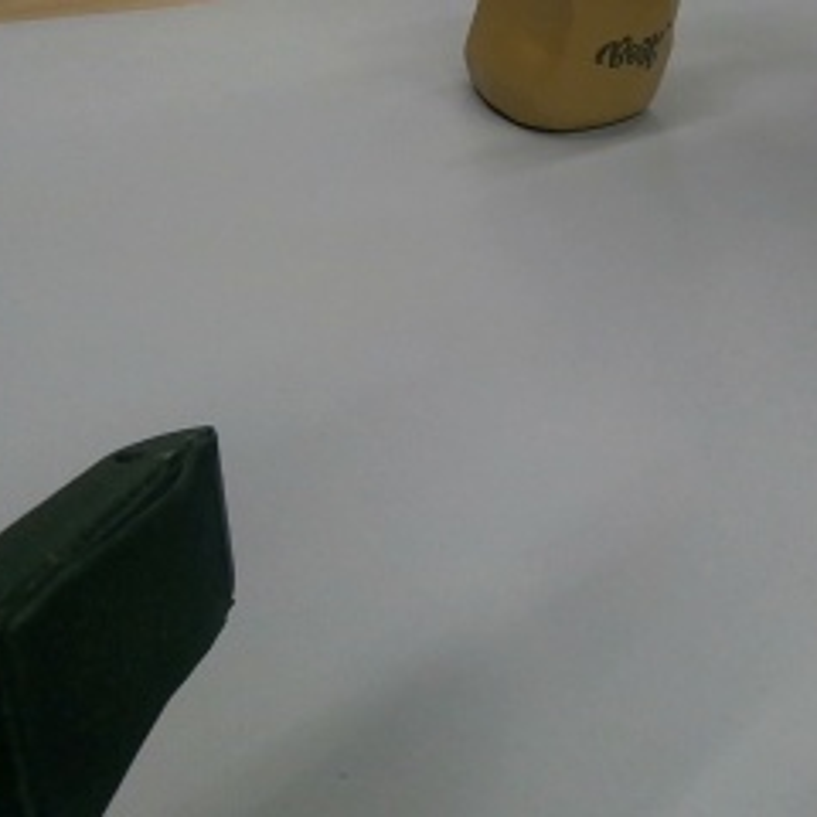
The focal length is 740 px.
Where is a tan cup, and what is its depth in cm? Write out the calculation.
Location: (563, 56)
Endpoints: (468, 64), (665, 64)
Apparent span = 665 - 468 = 197 px
Physical span ≈ 8.0 cm
Depth = focal length * physical span / apparent span = 740 * 8.0 / 197 = 30.1 cm
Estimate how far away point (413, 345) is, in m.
0.20
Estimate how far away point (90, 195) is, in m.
0.23
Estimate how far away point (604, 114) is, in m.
0.30
